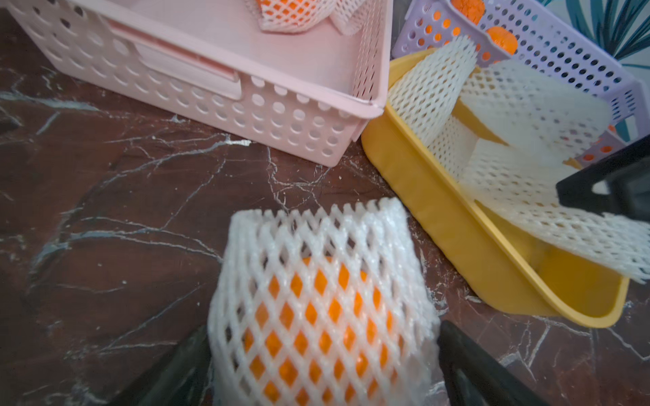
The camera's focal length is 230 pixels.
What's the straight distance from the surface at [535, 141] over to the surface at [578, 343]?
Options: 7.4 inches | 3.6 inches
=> 7.4 inches
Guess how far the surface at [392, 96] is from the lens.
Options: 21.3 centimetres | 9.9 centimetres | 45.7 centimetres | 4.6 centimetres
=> 21.3 centimetres
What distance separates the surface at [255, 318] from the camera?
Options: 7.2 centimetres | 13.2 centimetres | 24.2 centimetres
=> 7.2 centimetres
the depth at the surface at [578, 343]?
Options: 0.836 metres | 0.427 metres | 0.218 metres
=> 0.218 metres
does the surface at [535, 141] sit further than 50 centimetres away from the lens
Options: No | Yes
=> No
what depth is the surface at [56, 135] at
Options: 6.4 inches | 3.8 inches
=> 6.4 inches
